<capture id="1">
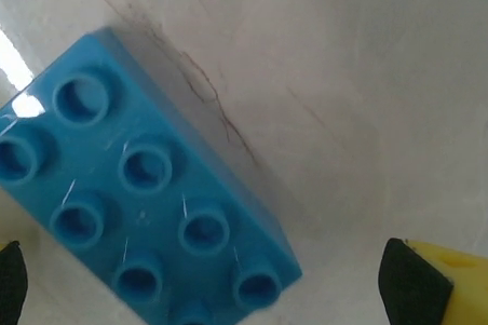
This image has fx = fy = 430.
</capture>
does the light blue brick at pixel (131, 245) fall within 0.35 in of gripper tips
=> No
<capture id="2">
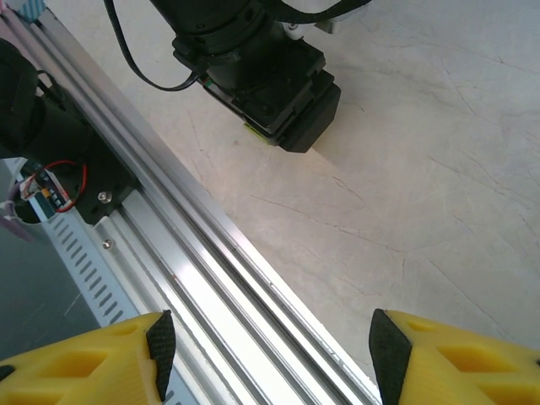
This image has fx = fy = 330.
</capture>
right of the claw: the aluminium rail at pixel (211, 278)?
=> No
